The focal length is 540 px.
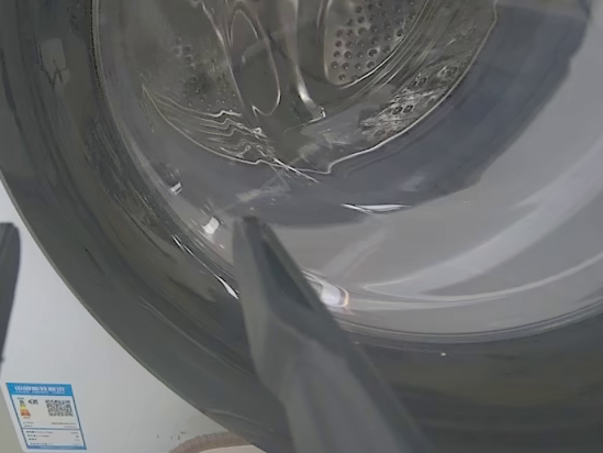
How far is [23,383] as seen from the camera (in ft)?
1.647

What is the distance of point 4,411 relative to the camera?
63.3cm

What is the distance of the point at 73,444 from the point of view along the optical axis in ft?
1.850

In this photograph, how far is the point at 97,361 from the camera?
0.497 meters
